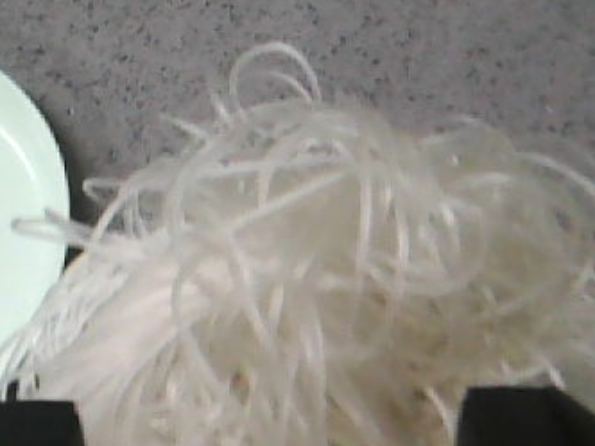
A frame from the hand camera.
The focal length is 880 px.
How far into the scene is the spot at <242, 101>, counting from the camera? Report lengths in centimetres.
approx. 34.9 centimetres
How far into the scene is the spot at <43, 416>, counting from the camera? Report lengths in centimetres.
approx. 11.7 centimetres
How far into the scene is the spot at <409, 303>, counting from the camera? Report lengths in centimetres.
approx. 19.7 centimetres
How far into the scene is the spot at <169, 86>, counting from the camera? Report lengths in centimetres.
approx. 35.0 centimetres
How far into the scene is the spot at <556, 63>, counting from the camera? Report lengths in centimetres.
approx. 36.3 centimetres
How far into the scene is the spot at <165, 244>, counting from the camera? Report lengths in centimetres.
approx. 21.4 centimetres
